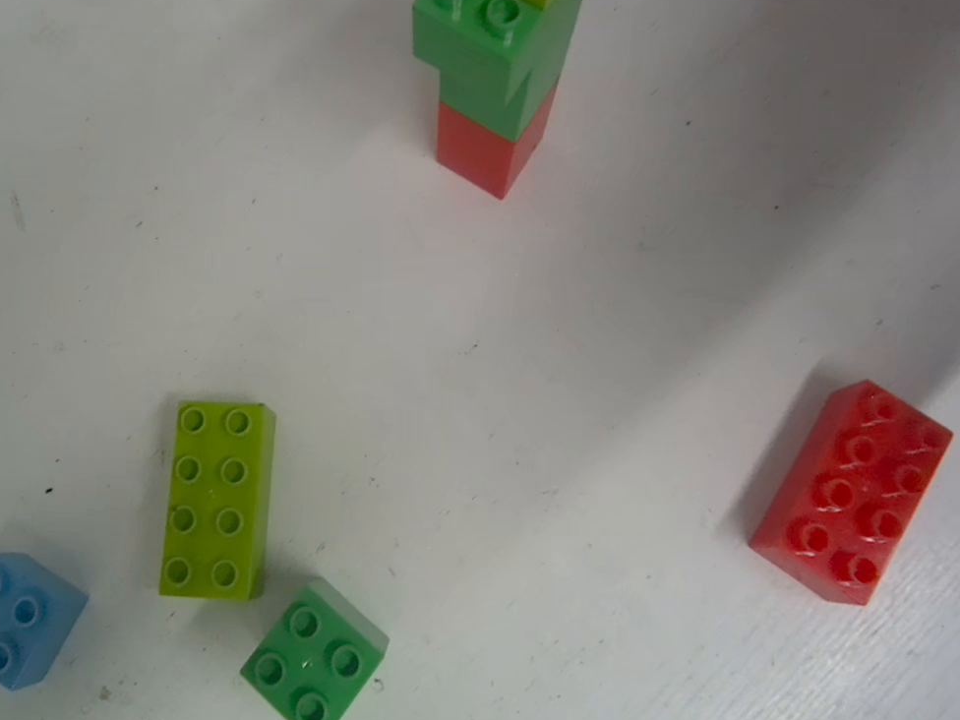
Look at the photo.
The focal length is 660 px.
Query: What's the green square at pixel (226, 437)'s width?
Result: Best guess: 3.4 cm.
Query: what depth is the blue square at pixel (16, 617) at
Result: 22.2 cm, roughly.
